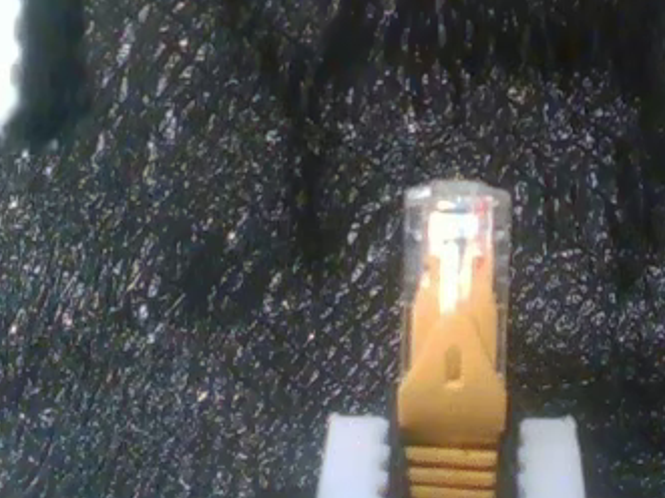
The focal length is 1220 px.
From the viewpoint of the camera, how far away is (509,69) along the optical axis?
414 millimetres

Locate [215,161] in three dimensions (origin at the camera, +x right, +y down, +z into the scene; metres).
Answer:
(-0.040, -0.031, 0.431)

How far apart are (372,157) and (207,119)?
0.201 ft

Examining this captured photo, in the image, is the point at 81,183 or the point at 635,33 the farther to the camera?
the point at 81,183

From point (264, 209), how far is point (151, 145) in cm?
4.8

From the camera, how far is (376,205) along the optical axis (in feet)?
1.362

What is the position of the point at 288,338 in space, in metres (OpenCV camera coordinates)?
(-0.014, 0.029, 0.411)

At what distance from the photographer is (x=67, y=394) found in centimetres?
42.6

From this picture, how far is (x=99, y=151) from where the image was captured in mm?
443

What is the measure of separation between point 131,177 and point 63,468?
10.0 centimetres

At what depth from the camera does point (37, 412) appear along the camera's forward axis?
428mm

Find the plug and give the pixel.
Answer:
(453, 250)

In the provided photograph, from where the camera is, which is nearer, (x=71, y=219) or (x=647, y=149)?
(x=647, y=149)

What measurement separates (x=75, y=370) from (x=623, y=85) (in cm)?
20.8

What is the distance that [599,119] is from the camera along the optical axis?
1.322 ft

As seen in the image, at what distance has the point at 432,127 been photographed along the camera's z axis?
1.367ft

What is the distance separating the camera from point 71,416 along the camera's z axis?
42.4cm
